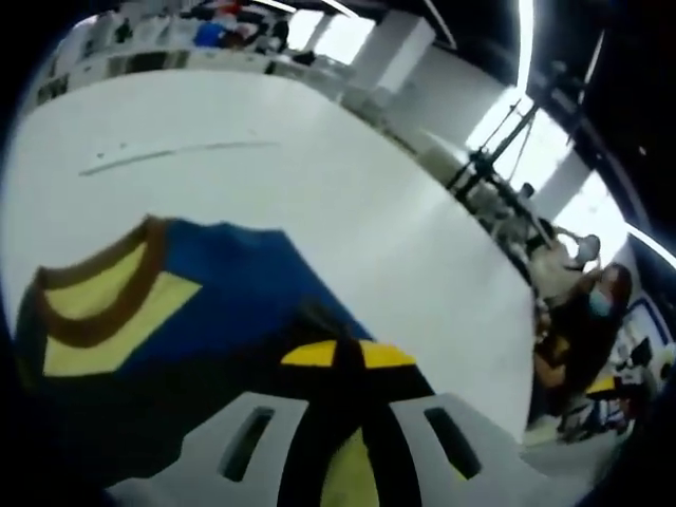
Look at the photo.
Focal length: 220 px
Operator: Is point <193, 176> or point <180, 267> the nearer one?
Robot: point <180, 267>
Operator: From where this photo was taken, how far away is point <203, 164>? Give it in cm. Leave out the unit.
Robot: 20.5
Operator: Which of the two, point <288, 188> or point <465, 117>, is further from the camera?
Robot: point <465, 117>
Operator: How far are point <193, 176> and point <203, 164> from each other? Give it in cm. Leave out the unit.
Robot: 2.8
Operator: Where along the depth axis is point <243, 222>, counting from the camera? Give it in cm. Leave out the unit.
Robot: 18.4
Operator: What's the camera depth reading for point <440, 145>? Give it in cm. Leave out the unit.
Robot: 180.5
